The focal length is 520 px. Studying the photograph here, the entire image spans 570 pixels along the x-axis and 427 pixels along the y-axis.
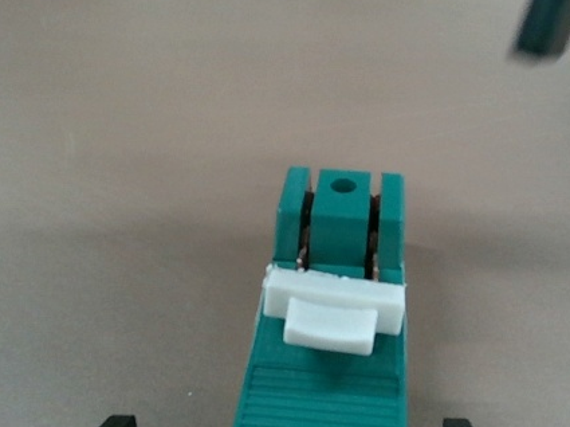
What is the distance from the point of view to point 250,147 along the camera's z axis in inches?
11.62

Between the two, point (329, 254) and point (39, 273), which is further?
point (39, 273)

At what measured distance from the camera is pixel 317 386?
0.431 ft

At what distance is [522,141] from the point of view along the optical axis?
0.29m

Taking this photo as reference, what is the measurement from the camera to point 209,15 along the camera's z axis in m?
0.49

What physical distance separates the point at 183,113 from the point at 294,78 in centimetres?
8.6

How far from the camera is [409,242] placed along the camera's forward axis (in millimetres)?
225

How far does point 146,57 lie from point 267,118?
13.9 cm

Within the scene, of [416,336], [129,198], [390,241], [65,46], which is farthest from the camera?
[65,46]

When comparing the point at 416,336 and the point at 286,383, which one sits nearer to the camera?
the point at 286,383

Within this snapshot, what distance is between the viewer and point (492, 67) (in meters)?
0.38

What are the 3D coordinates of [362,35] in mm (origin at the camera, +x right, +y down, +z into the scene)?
(65, -147, 438)

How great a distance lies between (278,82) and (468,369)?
25.1 centimetres

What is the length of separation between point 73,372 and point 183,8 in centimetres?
40.6

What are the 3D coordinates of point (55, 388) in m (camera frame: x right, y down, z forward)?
(-0.075, 0.058, 0.172)

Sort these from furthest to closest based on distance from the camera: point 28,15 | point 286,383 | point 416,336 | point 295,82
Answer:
point 28,15, point 295,82, point 416,336, point 286,383

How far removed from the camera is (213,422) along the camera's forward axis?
0.16 metres

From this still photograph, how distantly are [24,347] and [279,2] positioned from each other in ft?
1.39

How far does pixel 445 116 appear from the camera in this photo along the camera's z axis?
0.32 metres

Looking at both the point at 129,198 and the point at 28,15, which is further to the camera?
the point at 28,15

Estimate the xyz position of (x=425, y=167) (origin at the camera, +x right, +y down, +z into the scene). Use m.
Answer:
(0.075, -0.025, 0.275)

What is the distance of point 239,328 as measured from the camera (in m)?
0.19

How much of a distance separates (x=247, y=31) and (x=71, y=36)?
142 mm
